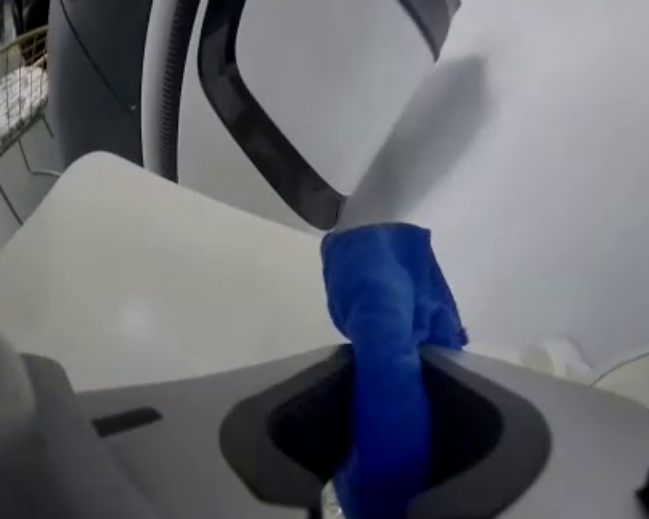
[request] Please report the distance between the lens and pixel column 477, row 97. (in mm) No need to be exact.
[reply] around 323 mm
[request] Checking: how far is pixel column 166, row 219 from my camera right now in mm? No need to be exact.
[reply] around 209 mm
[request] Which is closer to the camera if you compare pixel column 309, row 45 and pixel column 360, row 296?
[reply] pixel column 360, row 296
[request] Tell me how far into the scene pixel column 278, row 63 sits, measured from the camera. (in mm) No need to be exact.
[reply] around 229 mm
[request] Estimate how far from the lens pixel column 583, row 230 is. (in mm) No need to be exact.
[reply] around 131 mm
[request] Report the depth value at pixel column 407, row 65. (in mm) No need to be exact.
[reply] around 237 mm
